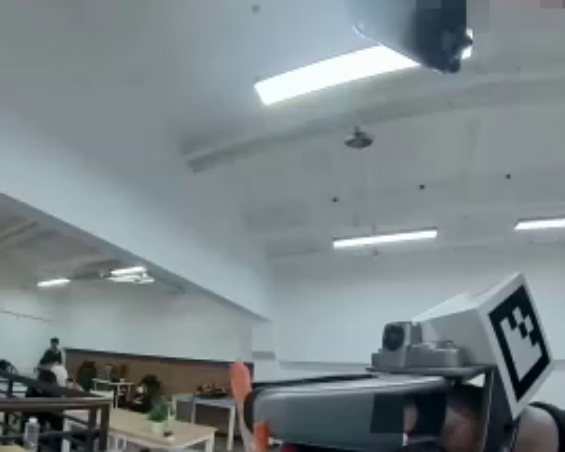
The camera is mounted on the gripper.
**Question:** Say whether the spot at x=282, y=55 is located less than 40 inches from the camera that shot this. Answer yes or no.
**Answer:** No.

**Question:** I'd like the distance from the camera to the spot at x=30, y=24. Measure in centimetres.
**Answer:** 154.0

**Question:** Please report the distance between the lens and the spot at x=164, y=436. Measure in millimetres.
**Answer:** 1659

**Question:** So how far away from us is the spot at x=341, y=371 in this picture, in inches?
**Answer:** 169.1

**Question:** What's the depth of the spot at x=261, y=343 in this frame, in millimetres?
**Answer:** 4630

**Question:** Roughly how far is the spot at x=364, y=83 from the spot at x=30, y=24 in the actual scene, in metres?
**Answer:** 2.372

